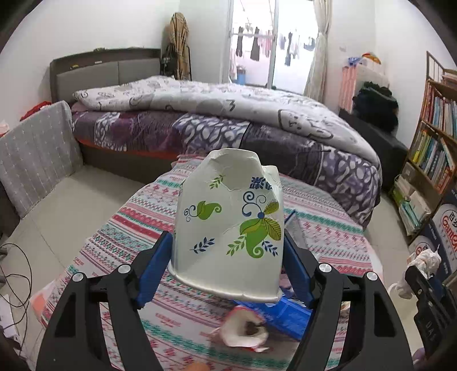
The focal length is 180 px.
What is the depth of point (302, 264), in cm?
7.6
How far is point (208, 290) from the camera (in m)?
0.085
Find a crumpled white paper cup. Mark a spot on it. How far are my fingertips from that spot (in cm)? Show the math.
Where the fingertips would meet: at (224, 234), depth: about 13.1 cm
Crumpled white paper cup: at (231, 223), depth: about 9.8 cm
Ahead = object depth - fingertip depth = 9.8 - 13.1 = -3.3 cm
Right of the fingertips: about 0.4 cm
Down from the fingertips: about -1.6 cm
Distance = sqrt(ahead^2 + right^2 + down^2) = sqrt((-3.3)^2 + 0.4^2 + (-1.6)^2) = 3.7 cm
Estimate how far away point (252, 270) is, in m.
0.087
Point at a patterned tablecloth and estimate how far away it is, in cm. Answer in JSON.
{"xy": [137, 228], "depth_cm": 32.5}
